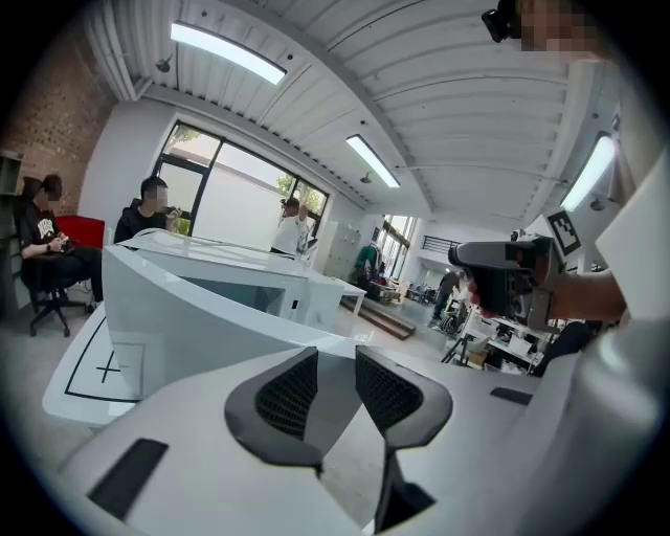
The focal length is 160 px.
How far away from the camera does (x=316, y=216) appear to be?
12.667ft

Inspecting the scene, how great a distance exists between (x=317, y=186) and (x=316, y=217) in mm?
757

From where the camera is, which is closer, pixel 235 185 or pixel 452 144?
pixel 452 144

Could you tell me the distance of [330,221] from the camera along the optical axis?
3.578m

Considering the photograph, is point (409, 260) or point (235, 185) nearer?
point (235, 185)

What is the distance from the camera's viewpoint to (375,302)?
13.759 ft

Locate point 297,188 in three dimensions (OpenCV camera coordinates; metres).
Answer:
(-0.840, -1.850, 3.336)

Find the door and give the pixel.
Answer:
[199,325]

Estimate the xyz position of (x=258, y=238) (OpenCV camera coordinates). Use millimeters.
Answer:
(-1597, -659, 3079)

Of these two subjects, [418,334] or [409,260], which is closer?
[418,334]

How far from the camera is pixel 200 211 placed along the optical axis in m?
2.189

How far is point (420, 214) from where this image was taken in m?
3.370

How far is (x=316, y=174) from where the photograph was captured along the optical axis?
124.50 inches

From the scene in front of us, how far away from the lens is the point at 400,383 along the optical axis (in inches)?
2.38

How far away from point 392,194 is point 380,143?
1.628m

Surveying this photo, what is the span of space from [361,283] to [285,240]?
321.1cm

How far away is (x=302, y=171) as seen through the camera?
9.854 feet

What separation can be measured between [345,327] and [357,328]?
24.2 cm
